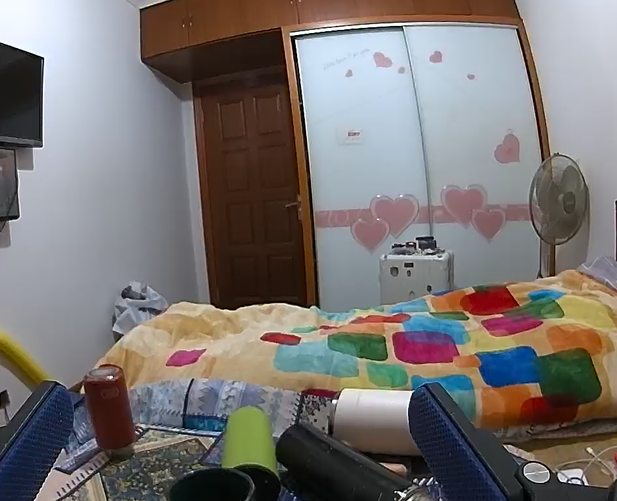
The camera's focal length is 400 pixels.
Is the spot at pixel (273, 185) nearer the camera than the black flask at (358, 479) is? no
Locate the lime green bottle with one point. (249, 446)
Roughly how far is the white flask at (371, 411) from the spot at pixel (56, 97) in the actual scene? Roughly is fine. Looks like 6 feet.
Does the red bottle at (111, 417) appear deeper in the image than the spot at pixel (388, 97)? no
